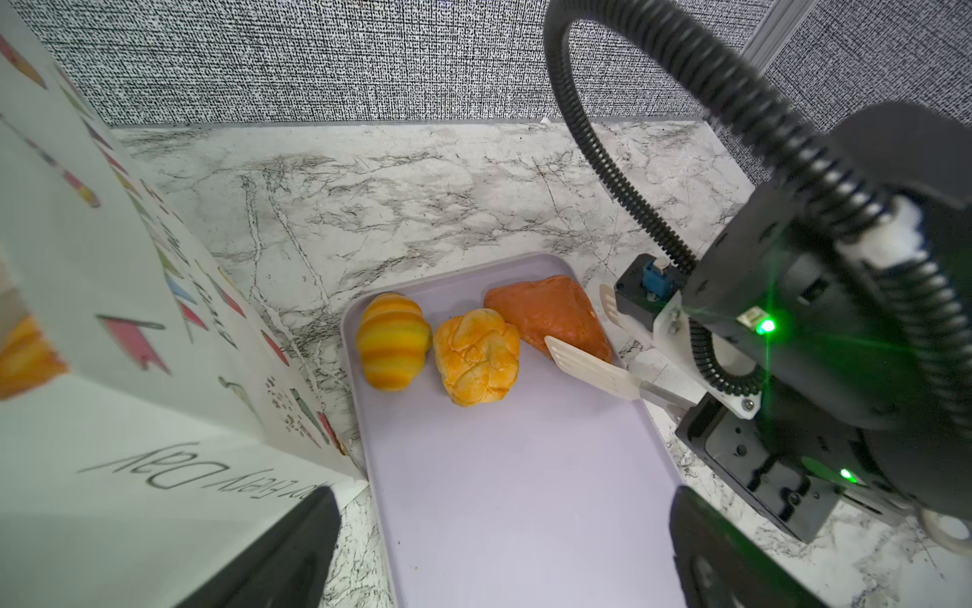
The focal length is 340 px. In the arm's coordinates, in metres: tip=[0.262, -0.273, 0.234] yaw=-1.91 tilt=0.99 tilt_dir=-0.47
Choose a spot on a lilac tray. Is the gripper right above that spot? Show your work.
Lilac tray: at (524, 490)
Where the gripper would land: (446, 513)
Gap right in the picture ≈ 0.068 m
Gap up in the picture ≈ 0.017 m
Picture right, in the arm's axes = (cos(yaw), sin(yaw)) = (cos(-1.91), sin(-1.91)) = (-0.333, -0.943)
Picture up, in the arm's axes = (-sin(yaw), cos(yaw)) = (0.943, -0.333)
Move = gap right × picture right + gap up × picture up = 0.068 × (-0.333, -0.943) + 0.017 × (0.943, -0.333) = (-0.007, -0.070) m
Target = tip + move = (0.262, -0.273) + (-0.007, -0.070) = (0.255, -0.343) m
Distance to move = √((-0.007)² + (-0.070)²) = 0.070 m
Lined up (within 0.02 m)? 0.070 ≥ 0.02, so no
